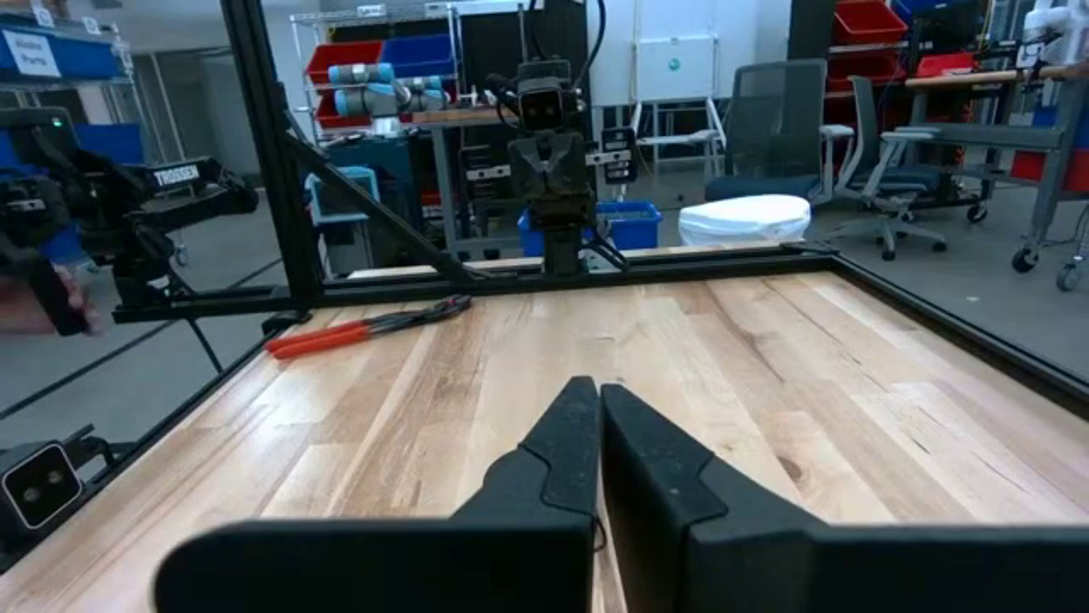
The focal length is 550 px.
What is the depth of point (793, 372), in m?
0.493
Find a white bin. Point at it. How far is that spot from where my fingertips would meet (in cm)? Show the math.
Where the fingertips would meet: at (600, 403), depth ≈ 10.9 cm
White bin: at (758, 218), depth ≈ 178.4 cm
Ahead = object depth - fingertip depth = 178.4 - 10.9 = 167.5 cm
Right of the fingertips ≈ 67.4 cm
Down from the fingertips ≈ -31.3 cm
Straight-line distance = sqrt(ahead^2 + right^2 + down^2) = sqrt(167.5^2 + 67.4^2 + (-31.3)^2) = 183.2 cm
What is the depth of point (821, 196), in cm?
274.7
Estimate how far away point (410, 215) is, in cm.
259.0
